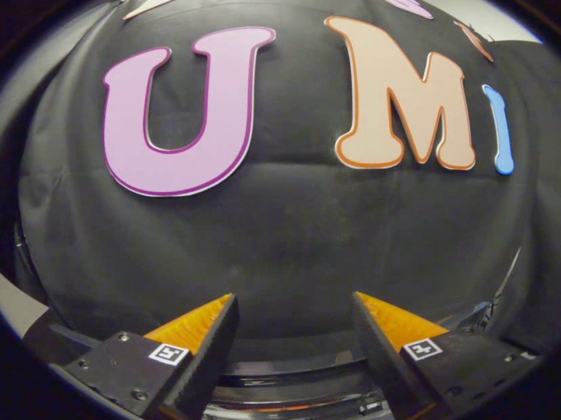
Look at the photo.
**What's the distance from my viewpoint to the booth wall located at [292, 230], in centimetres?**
30.7 cm

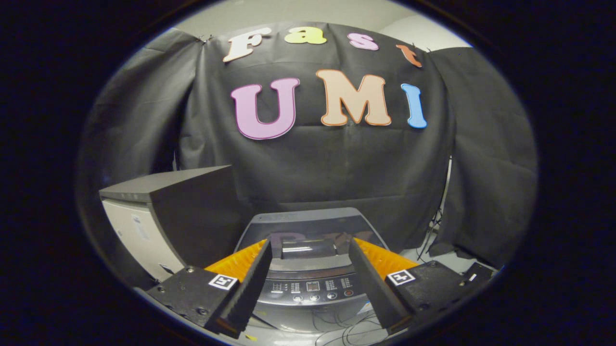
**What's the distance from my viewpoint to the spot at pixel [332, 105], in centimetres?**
54.2 cm

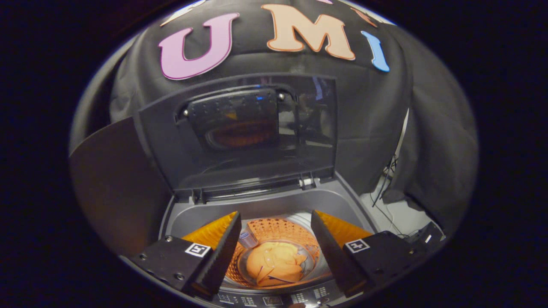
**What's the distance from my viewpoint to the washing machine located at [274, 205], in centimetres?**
27.0 cm

